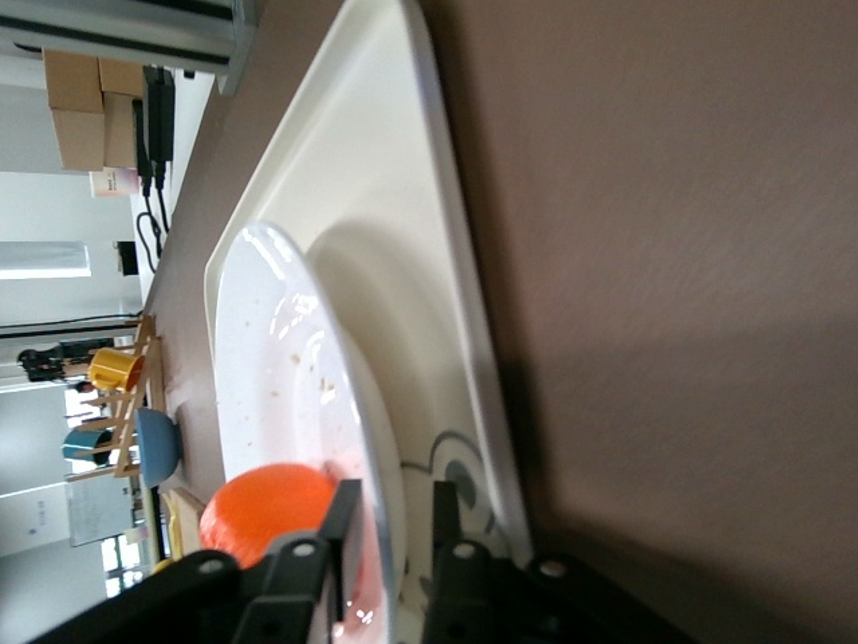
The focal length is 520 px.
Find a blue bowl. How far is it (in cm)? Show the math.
Location: (158, 439)
Opposite edges: (155, 409), (163, 479)
Span in the image = √((163 − 155)² + (479 − 409)²) = 70 px
Actual span ≈ 11.3 cm
Depth = focal length × actual span ÷ span in the image = 520 × 11.3 ÷ 70 = 83.9 cm
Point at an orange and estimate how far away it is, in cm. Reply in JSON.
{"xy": [275, 499], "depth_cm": 21.0}
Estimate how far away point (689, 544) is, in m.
0.10
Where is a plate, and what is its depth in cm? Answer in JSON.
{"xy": [299, 399], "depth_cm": 26.9}
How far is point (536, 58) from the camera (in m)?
0.12
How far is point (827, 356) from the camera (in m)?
0.08
